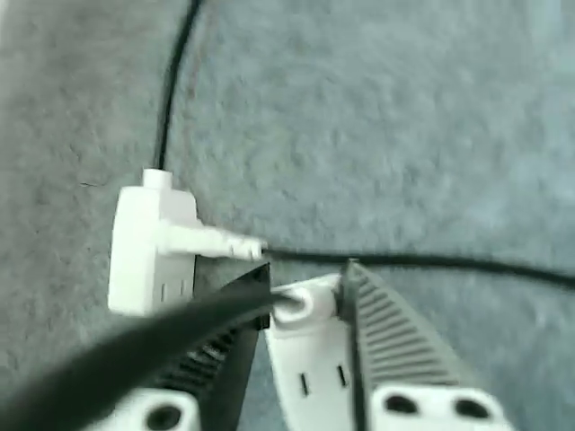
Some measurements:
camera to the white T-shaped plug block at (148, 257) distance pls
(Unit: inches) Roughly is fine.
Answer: About 5 inches
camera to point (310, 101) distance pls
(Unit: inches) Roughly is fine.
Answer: About 5 inches
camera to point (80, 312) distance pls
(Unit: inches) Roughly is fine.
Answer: About 8 inches
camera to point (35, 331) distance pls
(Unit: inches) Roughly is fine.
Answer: About 8 inches
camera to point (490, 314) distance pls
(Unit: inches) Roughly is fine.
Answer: About 5 inches
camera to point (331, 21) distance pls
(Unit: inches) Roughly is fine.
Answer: About 5 inches
